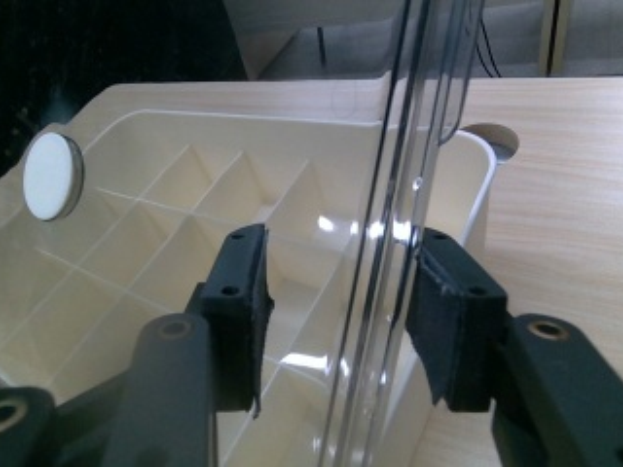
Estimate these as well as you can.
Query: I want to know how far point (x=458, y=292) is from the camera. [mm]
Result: 73
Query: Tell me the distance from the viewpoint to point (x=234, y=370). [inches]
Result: 3.0
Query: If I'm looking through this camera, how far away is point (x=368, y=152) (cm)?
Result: 24.3
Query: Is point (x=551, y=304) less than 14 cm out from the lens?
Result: No.
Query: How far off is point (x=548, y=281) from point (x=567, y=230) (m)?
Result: 0.037
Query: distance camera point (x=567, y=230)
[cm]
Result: 24.2
